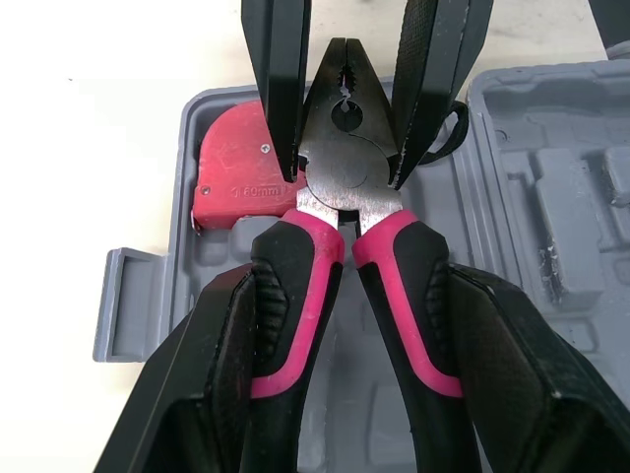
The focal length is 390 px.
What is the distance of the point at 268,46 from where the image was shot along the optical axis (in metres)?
0.079

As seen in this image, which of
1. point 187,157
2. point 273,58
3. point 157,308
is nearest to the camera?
point 273,58

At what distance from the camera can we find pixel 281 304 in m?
0.082

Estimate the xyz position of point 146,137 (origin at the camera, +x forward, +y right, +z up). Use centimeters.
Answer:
(19.5, -8.7, 5.0)

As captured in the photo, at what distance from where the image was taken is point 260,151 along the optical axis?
0.534ft

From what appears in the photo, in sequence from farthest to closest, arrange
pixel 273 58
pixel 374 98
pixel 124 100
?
pixel 124 100
pixel 374 98
pixel 273 58

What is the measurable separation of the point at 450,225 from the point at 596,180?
2.66 inches

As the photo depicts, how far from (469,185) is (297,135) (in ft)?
0.299

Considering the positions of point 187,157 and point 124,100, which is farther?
point 124,100

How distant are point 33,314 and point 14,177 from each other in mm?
74

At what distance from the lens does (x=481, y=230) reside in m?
0.152

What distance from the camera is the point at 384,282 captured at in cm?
8.4

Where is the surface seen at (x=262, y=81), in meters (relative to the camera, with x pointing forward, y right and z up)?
(0.085, -0.012, 0.034)

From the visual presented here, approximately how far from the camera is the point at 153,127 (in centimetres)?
19.7

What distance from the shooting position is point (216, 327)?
6.9 cm

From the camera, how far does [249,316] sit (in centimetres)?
8.1

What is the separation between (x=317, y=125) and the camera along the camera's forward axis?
0.101 meters

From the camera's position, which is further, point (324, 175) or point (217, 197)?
point (217, 197)

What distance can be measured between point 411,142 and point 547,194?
0.092 meters

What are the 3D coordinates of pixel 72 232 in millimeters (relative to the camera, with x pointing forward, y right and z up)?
(179, -115, 2)

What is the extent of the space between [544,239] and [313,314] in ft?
0.370

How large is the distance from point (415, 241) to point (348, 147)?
30mm

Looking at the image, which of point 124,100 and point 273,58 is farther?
point 124,100
